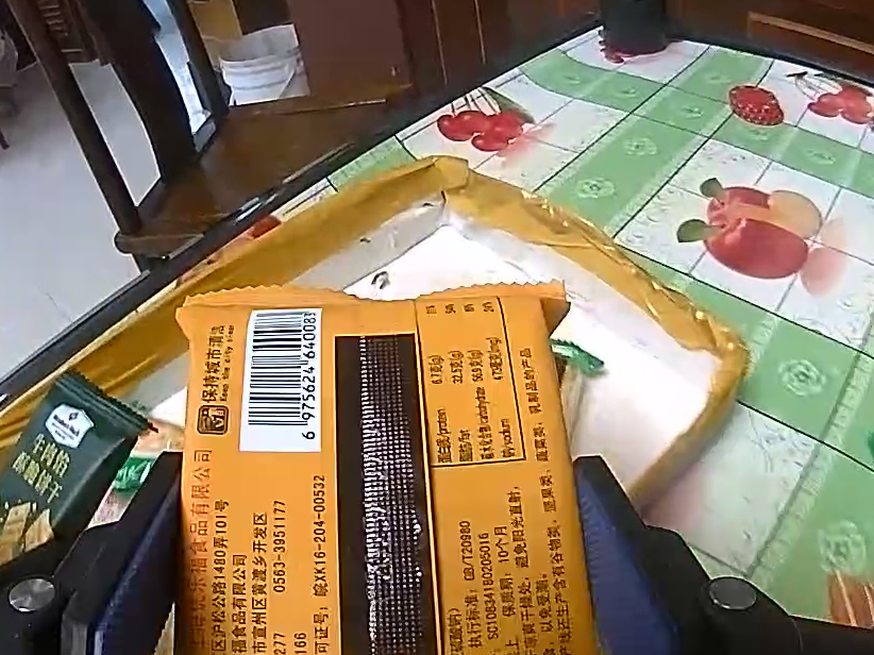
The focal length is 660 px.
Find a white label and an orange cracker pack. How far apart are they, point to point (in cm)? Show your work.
White label: at (281, 368), depth ≈ 11.4 cm
Orange cracker pack: at (387, 584), depth ≈ 9.2 cm
Offset across the image ≈ 3.6 cm
Depth offset = 11.4 - 9.2 = 2.2 cm
Distance = √(offset across the image² + depth offset²) = √(3.6² + 2.2²) = 4.2 cm
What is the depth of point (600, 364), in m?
0.248
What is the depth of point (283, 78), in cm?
177.1
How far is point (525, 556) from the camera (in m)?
0.094
